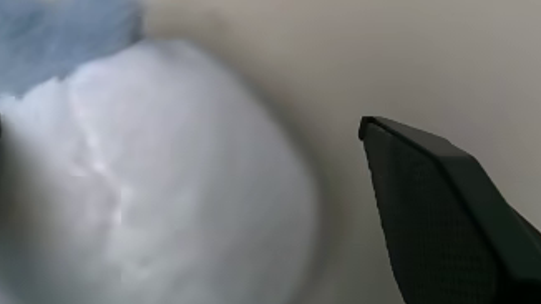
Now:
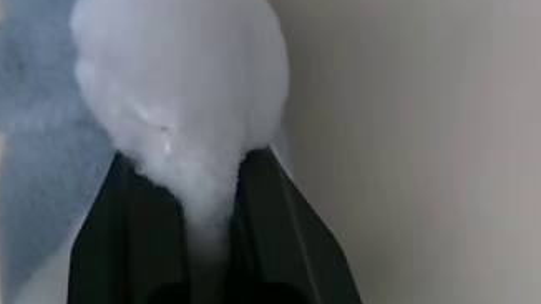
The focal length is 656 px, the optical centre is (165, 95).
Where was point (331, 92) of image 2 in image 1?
out of view
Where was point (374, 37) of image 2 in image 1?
out of view
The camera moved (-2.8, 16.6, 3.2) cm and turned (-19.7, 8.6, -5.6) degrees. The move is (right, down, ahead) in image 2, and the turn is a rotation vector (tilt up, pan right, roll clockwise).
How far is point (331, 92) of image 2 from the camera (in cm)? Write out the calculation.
In image 1: out of view, so can't triangulate
Depth by eye: about 19.2 cm
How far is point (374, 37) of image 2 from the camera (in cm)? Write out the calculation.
In image 1: out of view, so can't triangulate
Depth by eye: about 19.3 cm
